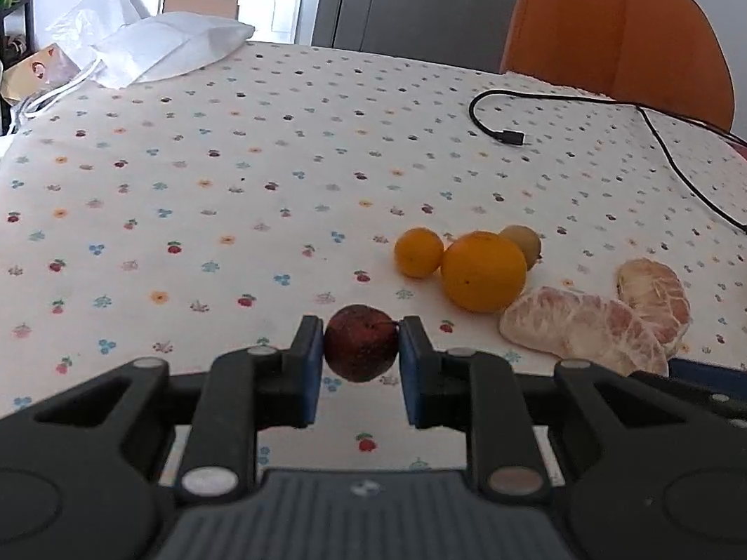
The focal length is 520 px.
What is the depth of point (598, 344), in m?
0.22
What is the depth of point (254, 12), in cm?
159.5
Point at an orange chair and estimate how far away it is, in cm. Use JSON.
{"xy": [616, 31], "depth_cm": 76.5}
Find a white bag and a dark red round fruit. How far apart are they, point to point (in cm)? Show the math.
White bag: pixel (173, 44), depth: about 36.5 cm
Dark red round fruit: pixel (359, 343), depth: about 13.3 cm
Difference in the image plane: about 21.4 cm
Depth difference = 36.5 - 13.3 = 23.2 cm
Straight-line distance = sqrt(difference in the image plane^2 + depth difference^2) = sqrt(21.4^2 + 23.2^2) = 31.6 cm
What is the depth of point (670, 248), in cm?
32.8
